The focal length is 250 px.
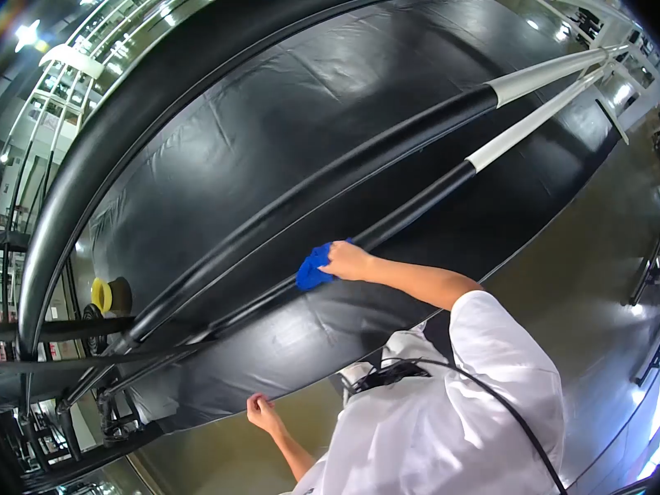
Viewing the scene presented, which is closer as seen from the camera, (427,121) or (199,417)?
(427,121)

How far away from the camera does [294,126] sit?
119.9cm

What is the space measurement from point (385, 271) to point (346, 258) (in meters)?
0.095

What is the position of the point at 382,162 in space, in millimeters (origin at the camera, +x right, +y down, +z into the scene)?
(81, -134, 376)

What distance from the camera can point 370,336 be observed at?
3.398ft

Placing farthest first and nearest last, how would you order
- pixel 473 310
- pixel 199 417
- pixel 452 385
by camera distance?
pixel 199 417
pixel 473 310
pixel 452 385

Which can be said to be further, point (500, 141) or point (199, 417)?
point (199, 417)

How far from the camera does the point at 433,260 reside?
1.776 metres

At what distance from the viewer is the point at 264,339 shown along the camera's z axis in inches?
44.15

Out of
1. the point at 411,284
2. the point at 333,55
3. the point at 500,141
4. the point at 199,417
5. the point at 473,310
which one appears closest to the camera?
the point at 473,310

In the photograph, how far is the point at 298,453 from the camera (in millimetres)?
480

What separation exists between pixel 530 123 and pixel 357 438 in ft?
3.289

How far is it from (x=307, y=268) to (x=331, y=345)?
0.573 metres

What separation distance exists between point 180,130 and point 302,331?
60.26 inches

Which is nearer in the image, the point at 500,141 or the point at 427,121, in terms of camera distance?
the point at 427,121

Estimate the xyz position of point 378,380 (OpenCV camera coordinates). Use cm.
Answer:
(11.8, 32.2, 54.8)

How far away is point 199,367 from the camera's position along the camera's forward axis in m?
1.110

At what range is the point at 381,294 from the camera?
1025mm

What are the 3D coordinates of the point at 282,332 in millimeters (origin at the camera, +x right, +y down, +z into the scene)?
(-222, 393, 1119)

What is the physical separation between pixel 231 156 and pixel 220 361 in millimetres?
1093

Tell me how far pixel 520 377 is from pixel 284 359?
106.0 cm

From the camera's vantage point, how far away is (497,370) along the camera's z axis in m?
0.214

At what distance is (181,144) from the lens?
1.365 meters
